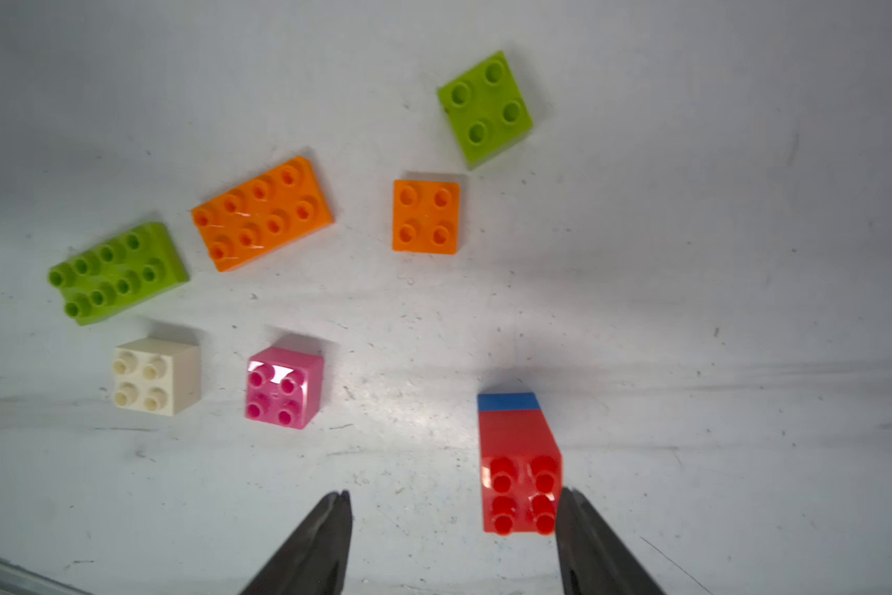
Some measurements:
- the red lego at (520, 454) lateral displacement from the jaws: Right 2.4 centimetres
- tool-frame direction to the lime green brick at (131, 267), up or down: Up
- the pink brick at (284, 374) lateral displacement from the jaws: Left 8.6 centimetres
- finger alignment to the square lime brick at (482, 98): Right 1.0 centimetres, then up 9.7 centimetres
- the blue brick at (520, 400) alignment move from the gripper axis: Right 3.2 centimetres, then down 3.1 centimetres
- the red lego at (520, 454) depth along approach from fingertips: 3.6 centimetres
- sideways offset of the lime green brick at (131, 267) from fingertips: Left 16.8 centimetres
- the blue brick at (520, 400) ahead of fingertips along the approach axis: 8.1 centimetres
